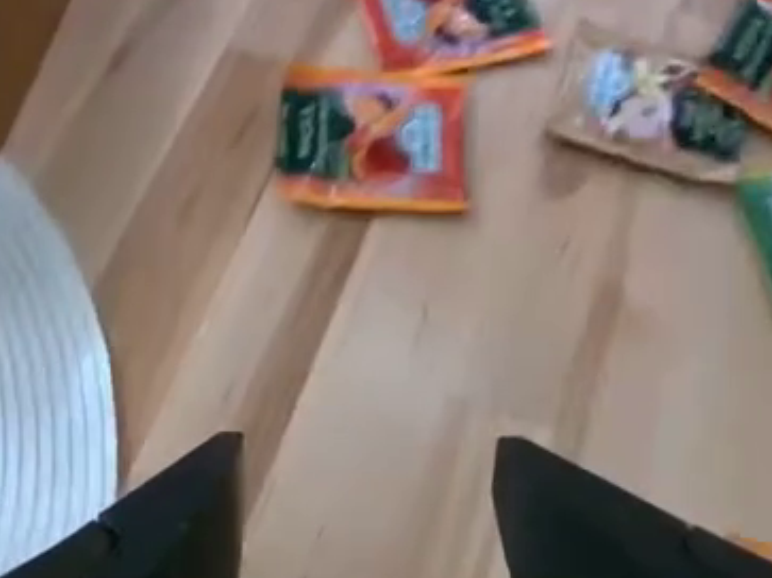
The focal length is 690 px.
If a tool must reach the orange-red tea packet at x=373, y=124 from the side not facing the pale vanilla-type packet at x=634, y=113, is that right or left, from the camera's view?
Left
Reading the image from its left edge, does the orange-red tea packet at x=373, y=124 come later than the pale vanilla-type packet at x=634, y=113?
No
